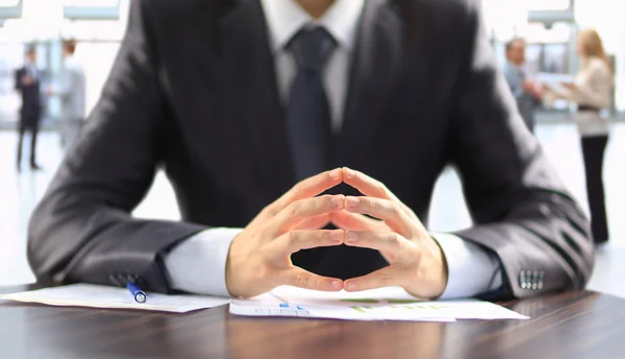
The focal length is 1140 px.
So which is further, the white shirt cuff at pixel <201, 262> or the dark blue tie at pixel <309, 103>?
dark blue tie

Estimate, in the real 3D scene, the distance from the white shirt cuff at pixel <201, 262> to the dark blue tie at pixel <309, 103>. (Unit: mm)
342

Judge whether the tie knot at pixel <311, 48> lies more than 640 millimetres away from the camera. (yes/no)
Yes.

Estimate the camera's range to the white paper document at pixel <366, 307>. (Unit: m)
1.195

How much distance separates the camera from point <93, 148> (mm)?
1484

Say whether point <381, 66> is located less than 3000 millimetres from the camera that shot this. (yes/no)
Yes.

